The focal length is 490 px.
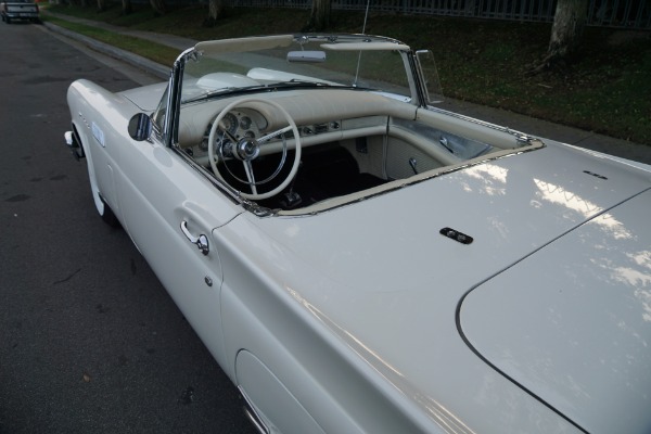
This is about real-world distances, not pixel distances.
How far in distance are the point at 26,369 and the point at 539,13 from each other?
34.4 ft

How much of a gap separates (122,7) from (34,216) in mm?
25707

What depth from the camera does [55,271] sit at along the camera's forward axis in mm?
3258

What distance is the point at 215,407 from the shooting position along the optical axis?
2248mm

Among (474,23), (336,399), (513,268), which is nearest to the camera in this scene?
(336,399)

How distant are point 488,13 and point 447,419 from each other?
11.5m

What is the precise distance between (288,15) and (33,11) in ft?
54.6

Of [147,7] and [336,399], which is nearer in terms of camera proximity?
[336,399]

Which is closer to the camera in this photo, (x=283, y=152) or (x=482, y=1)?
(x=283, y=152)

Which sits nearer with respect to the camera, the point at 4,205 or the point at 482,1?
the point at 4,205

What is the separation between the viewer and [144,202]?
2.34m

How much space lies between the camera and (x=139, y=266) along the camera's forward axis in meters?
3.34

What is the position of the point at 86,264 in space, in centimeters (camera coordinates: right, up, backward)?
(-163, -32, -336)

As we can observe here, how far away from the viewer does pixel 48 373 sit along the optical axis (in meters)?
2.42

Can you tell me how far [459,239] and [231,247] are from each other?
0.73 m

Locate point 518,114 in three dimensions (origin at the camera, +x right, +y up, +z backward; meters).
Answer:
(2.53, 1.35, -6.46)

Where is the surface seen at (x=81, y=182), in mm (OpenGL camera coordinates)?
(-2311, 324, -4664)

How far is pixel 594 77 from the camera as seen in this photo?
7031 millimetres

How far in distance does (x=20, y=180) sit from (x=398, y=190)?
13.8ft

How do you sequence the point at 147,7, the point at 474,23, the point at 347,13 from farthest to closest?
the point at 147,7 → the point at 347,13 → the point at 474,23

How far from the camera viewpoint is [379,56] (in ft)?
9.86

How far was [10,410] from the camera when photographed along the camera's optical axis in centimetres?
219

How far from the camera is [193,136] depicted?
2.45m
